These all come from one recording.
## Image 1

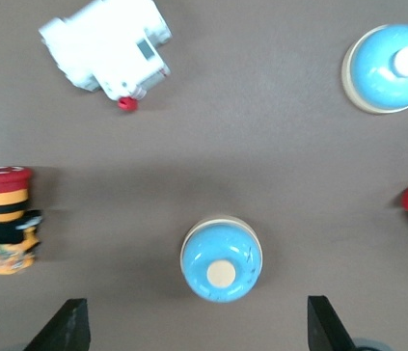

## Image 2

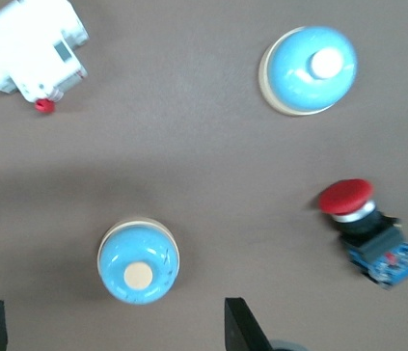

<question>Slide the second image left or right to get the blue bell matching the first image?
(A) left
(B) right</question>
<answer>B</answer>
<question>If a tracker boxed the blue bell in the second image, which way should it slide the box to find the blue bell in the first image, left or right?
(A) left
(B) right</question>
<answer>B</answer>
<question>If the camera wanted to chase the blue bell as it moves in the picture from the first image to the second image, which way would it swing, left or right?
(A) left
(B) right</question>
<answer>A</answer>
